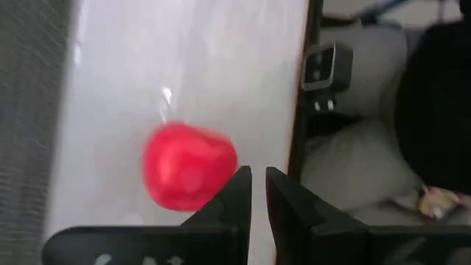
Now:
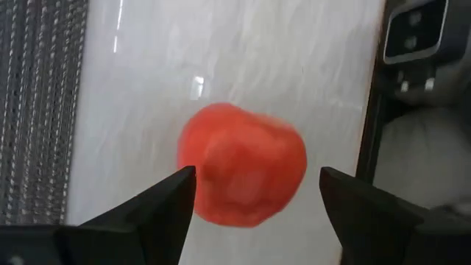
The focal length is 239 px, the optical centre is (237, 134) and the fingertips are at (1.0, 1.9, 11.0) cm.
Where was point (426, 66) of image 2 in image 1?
[327, 93]
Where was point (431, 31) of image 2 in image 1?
[326, 68]
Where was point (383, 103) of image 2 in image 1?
[306, 118]
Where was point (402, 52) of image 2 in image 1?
[312, 80]
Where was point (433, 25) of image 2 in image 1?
[327, 64]
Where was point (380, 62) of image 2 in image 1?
[301, 86]
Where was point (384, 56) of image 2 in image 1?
[302, 82]
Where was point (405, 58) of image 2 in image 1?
[314, 85]
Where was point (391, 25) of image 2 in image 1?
[306, 61]
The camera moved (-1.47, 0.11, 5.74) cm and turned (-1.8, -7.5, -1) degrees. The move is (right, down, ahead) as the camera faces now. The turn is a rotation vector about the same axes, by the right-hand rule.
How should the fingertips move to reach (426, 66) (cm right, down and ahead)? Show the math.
Match in image 1: (327, 93)
Lens distortion: small
Without the rotation = (327, 93) rotated by (1.8, 7.5, 1) degrees = (366, 84)
Parallax in x = 366 − 426 = -60 px
Pixels from centre = 366 − 237 = 129 px
Depth = (focal length × move right − pixels from centre × move ahead) / parallax = (239 × (-1.47) − 129 × 5.74) / (-60) = (-351.33 − 740.46) / (-60) = -1091.79 / (-60) = 18.2 cm
Right of the camera ≈ 14.6 cm
Down from the camera ≈ -5.3 cm
Offset = (right, down, depth) − fingertips = (14.6, -5.3, 18.2) − (1.0, 1.9, 11.0) = (13.6, -7.2, 7.2) cm
Between the fingers? no
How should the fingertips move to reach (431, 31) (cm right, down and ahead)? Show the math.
Match in image 1: (326, 68)
Lens distortion: small
Without the rotation = (326, 68) rotated by (1.8, 7.5, 1) degrees = (366, 57)
Parallax in x = 366 − 431 = -65 px
Pixels from centre = 366 − 237 = 129 px
Depth = (focal length × move right − pixels from centre × move ahead) / parallax = (239 × (-1.47) − 129 × 5.74) / (-65) = (-351.33 − 740.46) / (-65) = -1091.79 / (-65) = 16.8 cm
Right of the camera ≈ 13.8 cm
Down from the camera ≈ -7.4 cm
Offset = (right, down, depth) − fingertips = (13.8, -7.4, 16.8) − (1.0, 1.9, 11.0) = (12.8, -9.3, 5.8) cm
Between the fingers? no
